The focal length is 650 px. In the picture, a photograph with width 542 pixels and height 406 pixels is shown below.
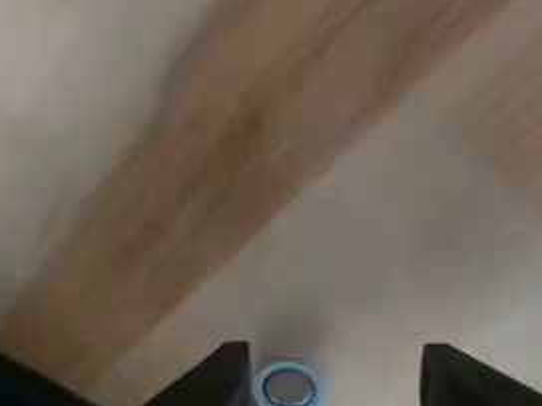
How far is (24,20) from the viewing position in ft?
0.31

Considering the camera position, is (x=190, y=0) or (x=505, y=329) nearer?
(x=190, y=0)

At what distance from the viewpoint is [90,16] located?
3.65 inches

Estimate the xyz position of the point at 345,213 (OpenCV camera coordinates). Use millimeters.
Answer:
(12, 2, 107)

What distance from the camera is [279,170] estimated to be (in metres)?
0.10

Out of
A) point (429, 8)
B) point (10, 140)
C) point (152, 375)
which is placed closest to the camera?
point (429, 8)

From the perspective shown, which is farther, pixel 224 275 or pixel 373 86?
pixel 224 275

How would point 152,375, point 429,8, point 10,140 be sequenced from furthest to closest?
point 152,375 > point 10,140 > point 429,8

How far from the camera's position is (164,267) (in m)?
0.12

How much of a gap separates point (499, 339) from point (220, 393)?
0.06 metres

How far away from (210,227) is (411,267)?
36 millimetres

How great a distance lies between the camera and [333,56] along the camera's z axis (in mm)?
91

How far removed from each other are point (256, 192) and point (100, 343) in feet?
0.18

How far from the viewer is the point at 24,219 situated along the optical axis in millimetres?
118

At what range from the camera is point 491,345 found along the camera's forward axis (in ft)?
0.40

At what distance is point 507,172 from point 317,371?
0.06m

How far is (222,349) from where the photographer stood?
0.10 metres

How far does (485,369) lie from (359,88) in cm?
4.4

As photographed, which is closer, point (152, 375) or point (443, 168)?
point (443, 168)

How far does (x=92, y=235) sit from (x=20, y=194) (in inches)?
0.56

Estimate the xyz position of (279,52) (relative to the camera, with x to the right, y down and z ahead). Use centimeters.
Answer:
(0.1, -2.1, 9.2)

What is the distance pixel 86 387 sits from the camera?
14.6 cm

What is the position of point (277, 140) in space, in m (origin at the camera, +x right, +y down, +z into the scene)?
(0.001, -0.009, 0.100)
